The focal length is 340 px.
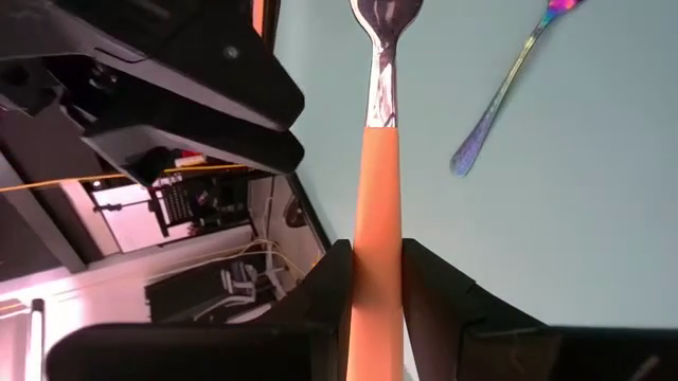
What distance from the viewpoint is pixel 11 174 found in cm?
305.9

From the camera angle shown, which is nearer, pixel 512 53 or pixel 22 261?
pixel 512 53

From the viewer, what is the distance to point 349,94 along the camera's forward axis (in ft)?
1.285

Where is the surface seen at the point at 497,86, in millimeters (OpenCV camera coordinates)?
(103, -72, 227)

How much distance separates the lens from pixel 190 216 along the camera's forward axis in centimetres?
246.4

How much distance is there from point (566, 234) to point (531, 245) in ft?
0.086

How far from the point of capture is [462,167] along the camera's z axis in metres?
0.269

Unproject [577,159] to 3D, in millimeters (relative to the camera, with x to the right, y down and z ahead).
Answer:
(133, -20, 192)

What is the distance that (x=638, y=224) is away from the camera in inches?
6.85

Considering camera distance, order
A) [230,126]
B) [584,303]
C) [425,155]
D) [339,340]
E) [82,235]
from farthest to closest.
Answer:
[82,235], [425,155], [584,303], [230,126], [339,340]

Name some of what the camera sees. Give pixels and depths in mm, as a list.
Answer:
- orange fork [380,200]: 96 mm

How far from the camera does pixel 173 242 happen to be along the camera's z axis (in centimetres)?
453.8

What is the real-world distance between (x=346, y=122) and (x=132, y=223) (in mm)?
4641

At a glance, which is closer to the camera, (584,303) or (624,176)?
(624,176)

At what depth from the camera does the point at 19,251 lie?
3451 millimetres

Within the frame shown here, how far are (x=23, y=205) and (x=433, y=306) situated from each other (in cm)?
456.4

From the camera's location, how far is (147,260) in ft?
14.001
